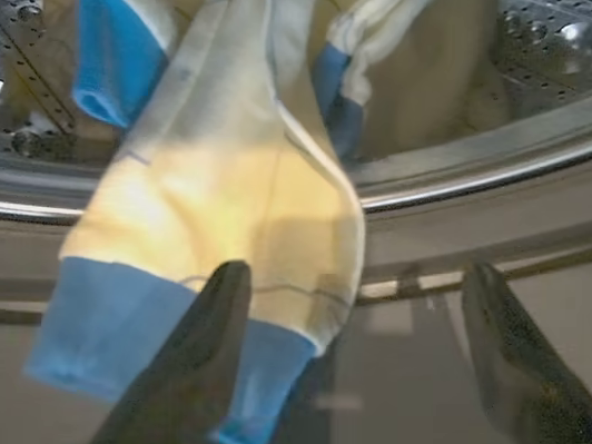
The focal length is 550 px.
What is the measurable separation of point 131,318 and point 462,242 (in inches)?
3.39

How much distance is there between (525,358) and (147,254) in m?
0.103

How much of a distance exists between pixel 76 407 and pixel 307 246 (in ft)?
0.220

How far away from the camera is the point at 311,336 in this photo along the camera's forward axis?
0.140 m

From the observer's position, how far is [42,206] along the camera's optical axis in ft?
0.512

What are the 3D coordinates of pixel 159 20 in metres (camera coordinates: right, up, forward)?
(-0.037, 0.055, 0.151)

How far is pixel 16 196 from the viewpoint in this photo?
15.5cm

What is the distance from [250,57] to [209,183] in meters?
0.036

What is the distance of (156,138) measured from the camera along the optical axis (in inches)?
5.91

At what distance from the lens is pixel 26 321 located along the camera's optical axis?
14.4 cm

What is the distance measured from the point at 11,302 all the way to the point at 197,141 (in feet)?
0.202

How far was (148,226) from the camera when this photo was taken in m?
0.148

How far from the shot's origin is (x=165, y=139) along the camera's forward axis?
0.150m

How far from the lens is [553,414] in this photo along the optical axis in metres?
0.064

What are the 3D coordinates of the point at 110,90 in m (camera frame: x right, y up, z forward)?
(-0.049, 0.035, 0.149)

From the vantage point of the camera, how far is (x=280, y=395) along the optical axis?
136 millimetres

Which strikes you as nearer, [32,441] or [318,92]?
[32,441]

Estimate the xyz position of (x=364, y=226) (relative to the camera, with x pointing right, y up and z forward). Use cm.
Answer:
(1.9, -0.2, 14.6)

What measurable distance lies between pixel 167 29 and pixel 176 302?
75 mm
